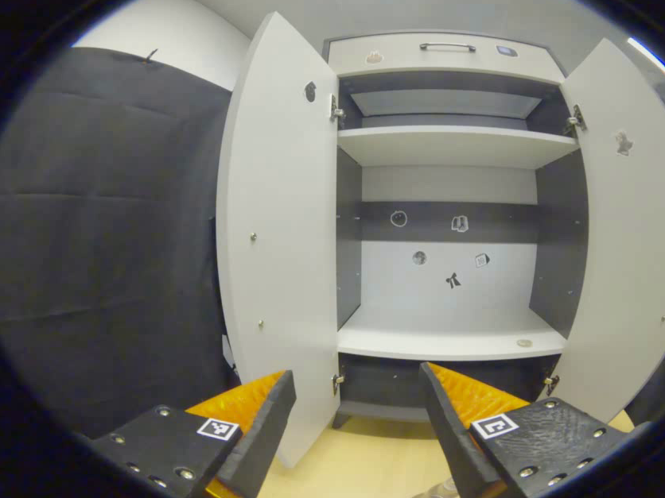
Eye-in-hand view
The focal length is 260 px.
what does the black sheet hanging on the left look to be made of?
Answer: Fabric
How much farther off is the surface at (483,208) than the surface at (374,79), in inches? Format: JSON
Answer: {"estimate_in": 6.5}
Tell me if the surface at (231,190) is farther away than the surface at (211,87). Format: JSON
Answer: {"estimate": false}
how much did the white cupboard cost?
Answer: The photo can't tell you what the cupboard cost.
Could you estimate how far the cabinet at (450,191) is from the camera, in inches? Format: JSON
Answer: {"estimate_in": 24.7}
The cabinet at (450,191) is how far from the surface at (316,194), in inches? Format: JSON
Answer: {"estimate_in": 17.1}
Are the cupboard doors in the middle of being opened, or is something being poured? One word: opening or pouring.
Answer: Opening
